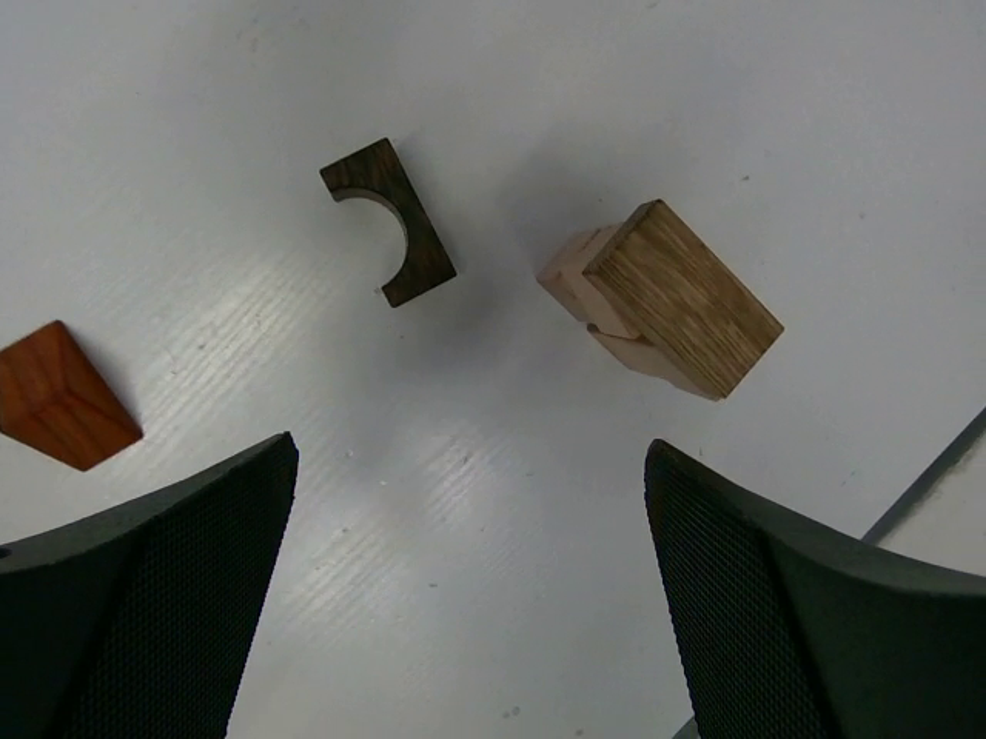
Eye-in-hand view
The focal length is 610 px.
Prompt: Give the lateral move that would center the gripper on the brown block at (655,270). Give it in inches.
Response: 2.1 inches to the right

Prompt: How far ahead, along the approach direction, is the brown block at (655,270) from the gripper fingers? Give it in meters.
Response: 0.056 meters

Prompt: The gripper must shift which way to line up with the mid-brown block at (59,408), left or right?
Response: Left

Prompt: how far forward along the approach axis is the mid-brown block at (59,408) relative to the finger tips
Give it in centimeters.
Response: 5.0 centimeters

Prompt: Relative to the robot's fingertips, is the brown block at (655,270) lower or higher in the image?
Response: Higher

